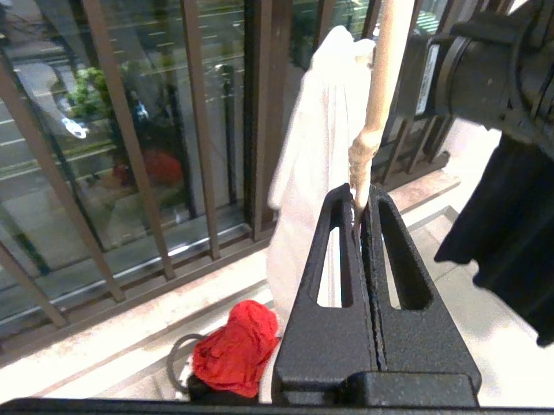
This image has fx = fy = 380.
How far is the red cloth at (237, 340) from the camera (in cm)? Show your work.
Actual size: about 21.3 cm
Endpoints: (218, 389), (253, 301)
Size in pixels = sqrt((253 - 218)^2 + (389 - 301)^2) = 95 px
Distance from the camera = focal length * actual size / size in pixels = 380 * 21.3 / 95 = 85.2 cm
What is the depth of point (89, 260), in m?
0.86
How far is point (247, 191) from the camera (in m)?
1.03
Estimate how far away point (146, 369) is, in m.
1.08
